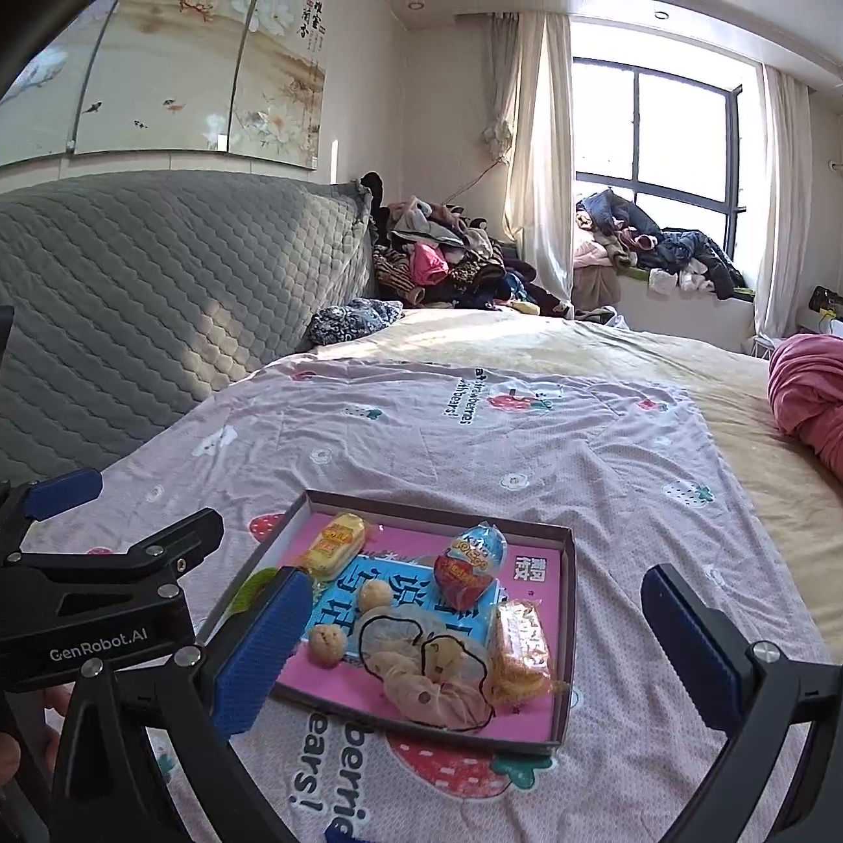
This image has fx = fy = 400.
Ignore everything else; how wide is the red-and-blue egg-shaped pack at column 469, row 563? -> 51 millimeters
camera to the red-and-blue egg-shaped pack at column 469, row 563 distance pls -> 333 millimeters
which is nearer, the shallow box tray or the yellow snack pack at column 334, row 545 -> The shallow box tray
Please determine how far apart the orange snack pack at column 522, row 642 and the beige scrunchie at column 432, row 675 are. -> 73 millimeters
